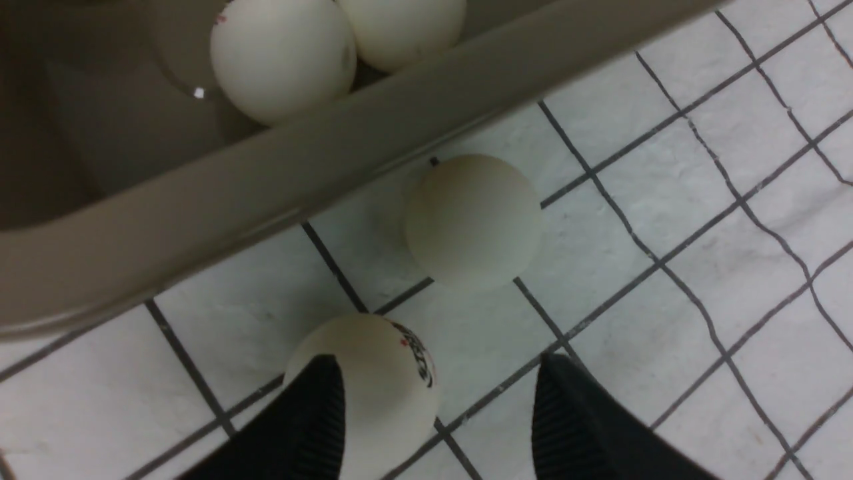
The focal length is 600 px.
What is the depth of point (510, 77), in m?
0.11
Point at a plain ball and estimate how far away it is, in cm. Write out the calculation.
Position in the image: (475, 212)
Edge pixels: (412, 198), (537, 248)
Size in pixels = sqrt((537 - 412)**2 + (248 - 198)**2) = 135 px
Actual size ~ 3.9 cm
Depth = focal length * actual size / size in pixels = 600 * 3.9 / 135 = 17.3 cm
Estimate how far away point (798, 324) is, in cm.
22.0
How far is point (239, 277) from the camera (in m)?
0.17
